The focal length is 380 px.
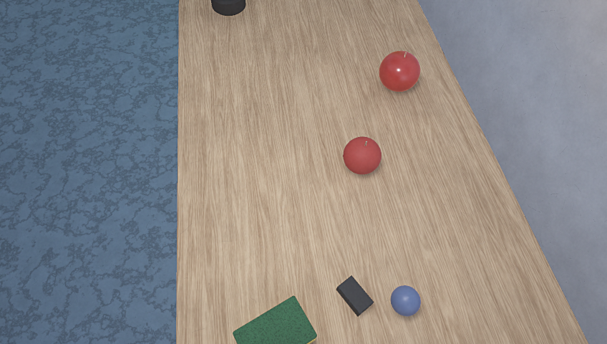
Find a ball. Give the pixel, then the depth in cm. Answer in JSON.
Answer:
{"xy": [405, 300], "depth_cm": 50.3}

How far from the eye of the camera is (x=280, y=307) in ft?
1.64

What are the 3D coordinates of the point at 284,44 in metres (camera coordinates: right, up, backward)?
(-0.040, 0.267, -0.805)

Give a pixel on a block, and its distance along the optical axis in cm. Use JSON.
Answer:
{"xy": [354, 295], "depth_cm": 52.4}

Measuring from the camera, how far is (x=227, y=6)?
819 mm

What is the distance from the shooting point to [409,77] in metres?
0.70

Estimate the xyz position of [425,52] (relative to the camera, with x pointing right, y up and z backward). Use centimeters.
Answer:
(25.7, 25.1, -81.0)

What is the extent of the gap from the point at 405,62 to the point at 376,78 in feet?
0.27

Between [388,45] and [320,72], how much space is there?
17.0cm

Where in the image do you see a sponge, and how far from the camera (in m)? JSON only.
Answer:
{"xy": [278, 326], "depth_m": 0.488}

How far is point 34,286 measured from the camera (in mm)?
1269

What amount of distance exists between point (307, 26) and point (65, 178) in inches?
46.39

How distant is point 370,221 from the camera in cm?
60.3

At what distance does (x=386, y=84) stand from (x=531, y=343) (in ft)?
1.54

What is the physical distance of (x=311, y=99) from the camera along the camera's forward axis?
2.390 feet

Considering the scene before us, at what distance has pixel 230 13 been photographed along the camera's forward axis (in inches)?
32.84

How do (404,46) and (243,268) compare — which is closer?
(243,268)

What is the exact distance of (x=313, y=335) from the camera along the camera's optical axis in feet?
1.59

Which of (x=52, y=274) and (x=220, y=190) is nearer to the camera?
(x=220, y=190)

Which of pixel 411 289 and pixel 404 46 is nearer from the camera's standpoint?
pixel 411 289
